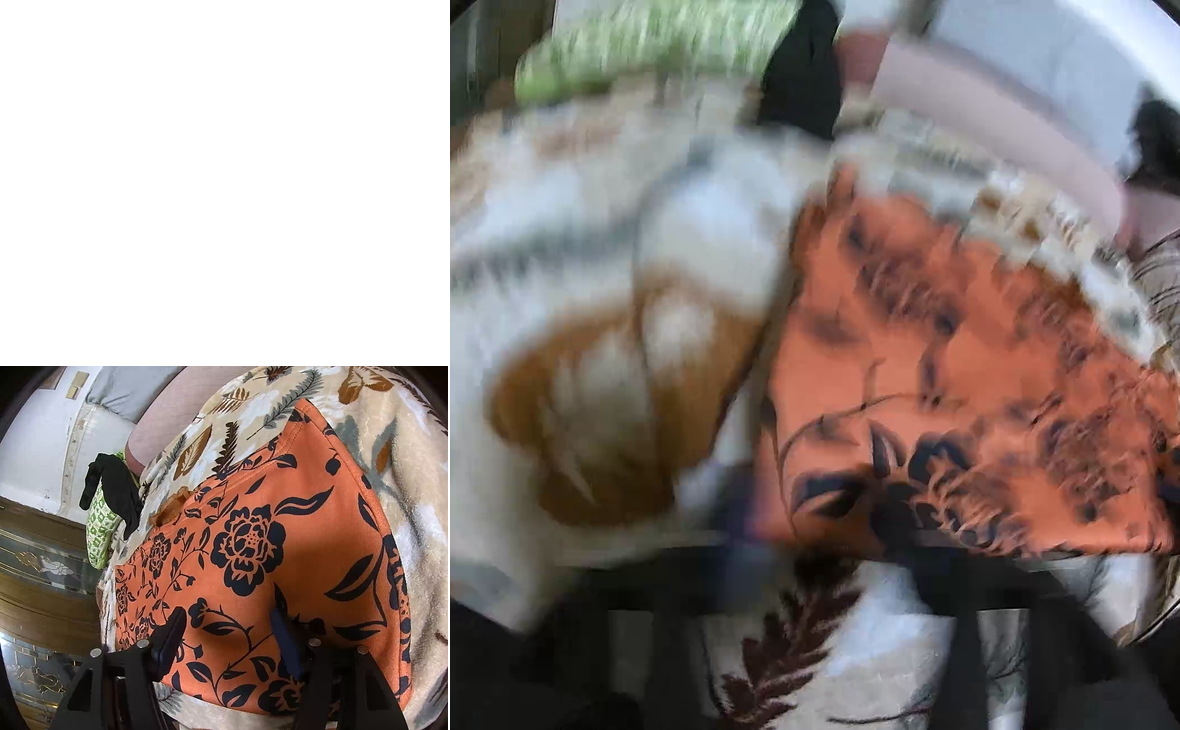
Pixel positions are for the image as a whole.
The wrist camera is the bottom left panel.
Distance of the green-patterned pillow at (98, 528) relative to point (257, 694)? Use a full sentence. Answer: The distance of point (257, 694) from the green-patterned pillow at (98, 528) is about 0.788 metres.
what is distance of point (124, 660) to the camera
Use a full sentence. Answer: The camera is separated from point (124, 660) by 0.063 metres.
Depth estimate for the green-patterned pillow at (98, 528), please. Use a full sentence. Answer: The photo places the green-patterned pillow at (98, 528) at a depth of 0.578 metres.
point (313, 693) vs point (319, 623), which is further away
Use a full sentence. Answer: Seen from the camera, of point (313, 693) and point (319, 623) the further one is point (319, 623).
Can you tell how far point (278, 457) is from the camera? Use a full sentence. Answer: Point (278, 457) has a depth from the camera of 0.132 metres.
Please estimate how far point (220, 672) lies from point (313, 693). Use a full sentence. Answer: A string stretched from point (220, 672) to point (313, 693) would measure 0.088 metres.
